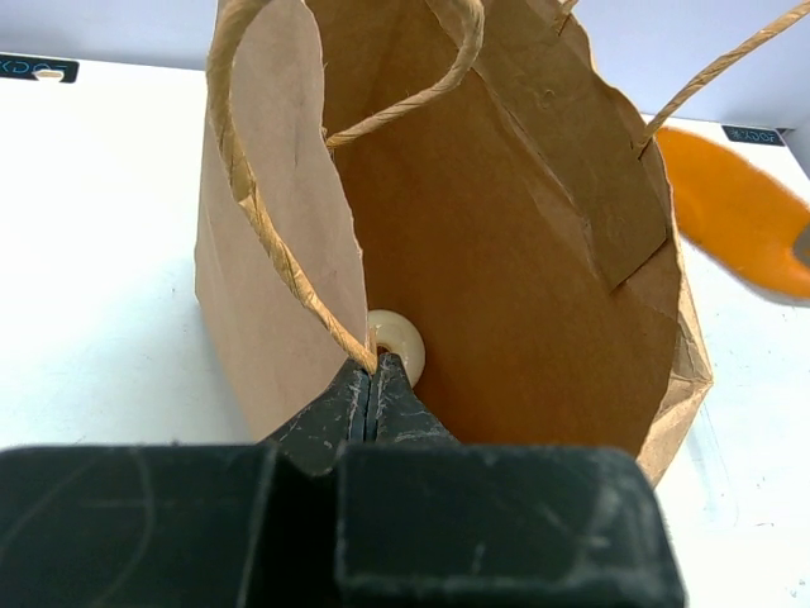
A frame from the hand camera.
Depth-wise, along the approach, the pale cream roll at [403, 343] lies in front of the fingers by 13.0 cm.
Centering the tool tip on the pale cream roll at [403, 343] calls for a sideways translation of 1.0 cm right.
